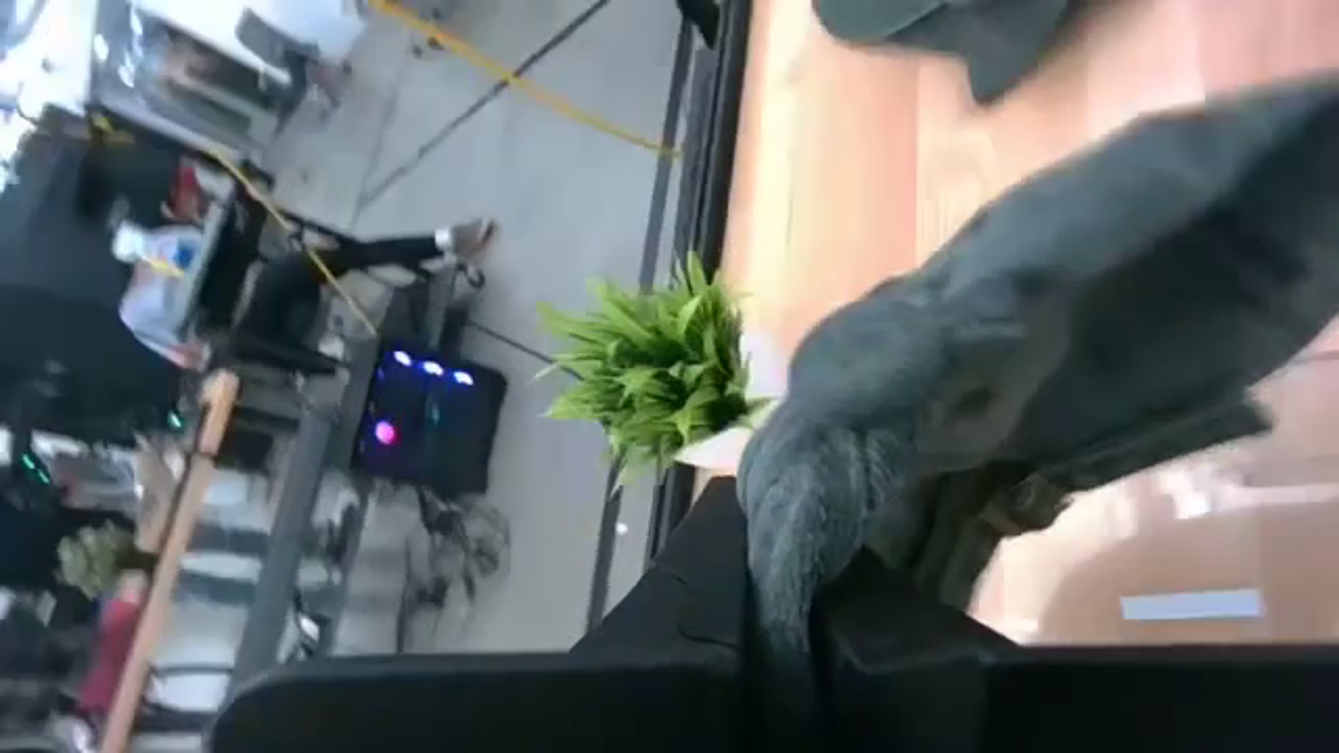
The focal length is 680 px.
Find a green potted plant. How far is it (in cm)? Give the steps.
Position in the image: (662, 362)
Edges: (656, 290), (670, 461)
Apparent span = √((670 - 656)² + (461 - 290)²) = 172 px
Actual span ≈ 9.0 cm
Distance = focal length · actual span / apparent span = 680 · 9.0 / 172 = 35.6 cm
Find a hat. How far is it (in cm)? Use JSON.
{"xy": [996, 32], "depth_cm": 37.1}
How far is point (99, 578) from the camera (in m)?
1.935
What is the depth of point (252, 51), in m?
4.350
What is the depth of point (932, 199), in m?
0.402
